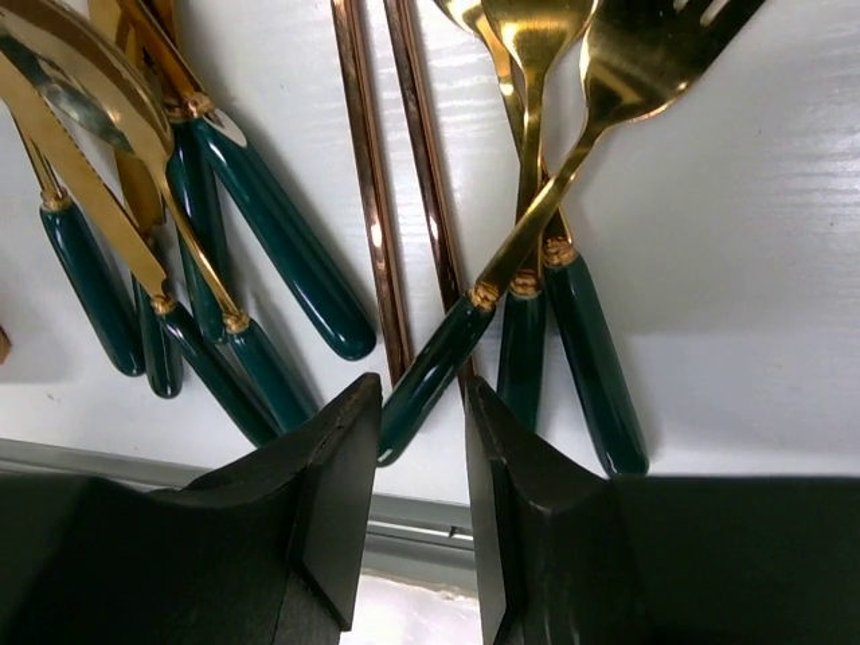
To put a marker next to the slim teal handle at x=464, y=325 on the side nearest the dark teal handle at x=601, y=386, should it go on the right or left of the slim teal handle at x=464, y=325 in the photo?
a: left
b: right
b
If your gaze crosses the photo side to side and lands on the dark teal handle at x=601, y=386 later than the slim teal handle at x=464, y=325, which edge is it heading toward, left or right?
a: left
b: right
b
